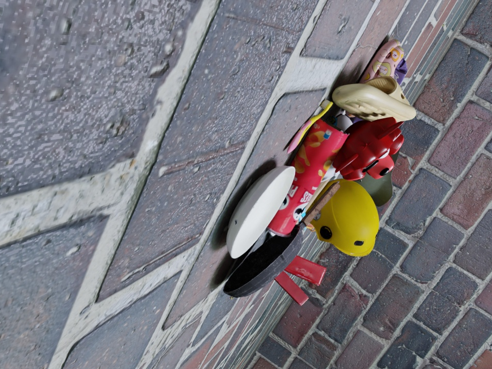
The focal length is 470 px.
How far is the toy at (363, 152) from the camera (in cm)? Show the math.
Edges: (335, 171), (403, 121)
Physical size across the view: about 16.8 cm
Size in pixels = sqrt((403 - 335)^2 + (171 - 121)^2) = 84 px
Distance = focal length * physical size / size in pixels = 470 * 16.8 / 84 = 94.0 cm
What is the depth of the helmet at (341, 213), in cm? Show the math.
Edges: (344, 179), (345, 254)
Physical size across the view: about 21.5 cm
Size in pixels = sqrt((345 - 344)^2 + (254 - 179)^2) = 75 px
Distance = focal length * physical size / size in pixels = 470 * 21.5 / 75 = 134.7 cm
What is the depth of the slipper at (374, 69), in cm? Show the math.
Edges: (402, 48), (350, 119)
Physical size across the view: about 19.6 cm
Size in pixels = sqrt((402 - 350)^2 + (119 - 48)^2) = 88 px
Distance = focal length * physical size / size in pixels = 470 * 19.6 / 88 = 104.7 cm
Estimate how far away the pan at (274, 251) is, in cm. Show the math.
Edges: (224, 286), (335, 192)
Physical size across the view: about 30.8 cm
Size in pixels = sqrt((335 - 224)^2 + (286 - 192)^2) = 145 px
Distance = focal length * physical size / size in pixels = 470 * 30.8 / 145 = 99.8 cm
